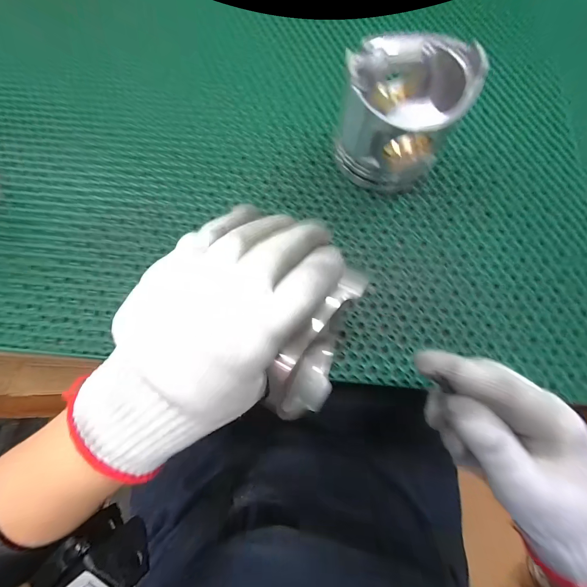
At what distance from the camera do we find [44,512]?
150mm

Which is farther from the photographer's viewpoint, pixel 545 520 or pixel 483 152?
pixel 483 152

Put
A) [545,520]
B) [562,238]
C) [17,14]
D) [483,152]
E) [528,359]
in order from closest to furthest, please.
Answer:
[545,520] < [528,359] < [562,238] < [483,152] < [17,14]

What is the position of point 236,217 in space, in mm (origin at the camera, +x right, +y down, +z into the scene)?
(-34, -45, 163)

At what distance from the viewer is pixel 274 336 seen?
12.0 cm

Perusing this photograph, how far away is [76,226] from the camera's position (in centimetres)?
30.6

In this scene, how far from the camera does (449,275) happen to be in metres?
0.285

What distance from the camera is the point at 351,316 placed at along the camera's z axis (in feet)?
0.910

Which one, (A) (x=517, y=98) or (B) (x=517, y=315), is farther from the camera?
(A) (x=517, y=98)

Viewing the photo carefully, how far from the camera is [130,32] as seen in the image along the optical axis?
1.816 feet

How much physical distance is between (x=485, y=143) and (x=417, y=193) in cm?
11.2

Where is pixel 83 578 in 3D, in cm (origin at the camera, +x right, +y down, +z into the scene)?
(-10.9, 14.8, 14.4)

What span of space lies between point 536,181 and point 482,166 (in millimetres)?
62

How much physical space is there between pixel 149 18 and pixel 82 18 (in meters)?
0.119

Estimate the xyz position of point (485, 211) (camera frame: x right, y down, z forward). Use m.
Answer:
(0.211, -0.090, 0.302)

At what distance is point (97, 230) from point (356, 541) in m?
0.416

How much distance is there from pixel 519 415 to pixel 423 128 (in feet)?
0.784

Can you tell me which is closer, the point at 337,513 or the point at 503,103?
the point at 337,513

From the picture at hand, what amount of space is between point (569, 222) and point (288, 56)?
387 millimetres

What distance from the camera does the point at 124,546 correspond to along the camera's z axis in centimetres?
15.9

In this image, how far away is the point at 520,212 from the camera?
0.987 ft

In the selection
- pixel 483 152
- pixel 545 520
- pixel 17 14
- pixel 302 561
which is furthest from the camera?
pixel 17 14

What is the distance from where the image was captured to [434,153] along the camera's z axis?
12.67 inches
